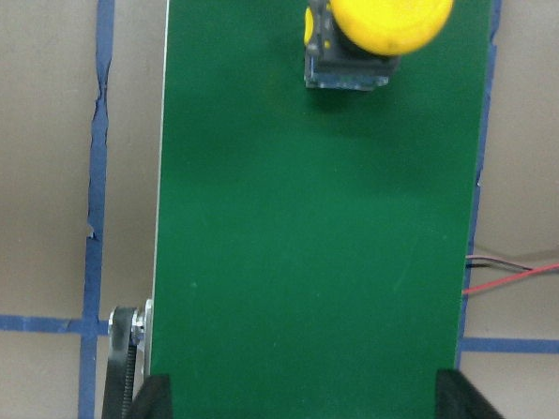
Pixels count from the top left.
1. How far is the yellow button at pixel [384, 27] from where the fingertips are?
5 inches, roughly.
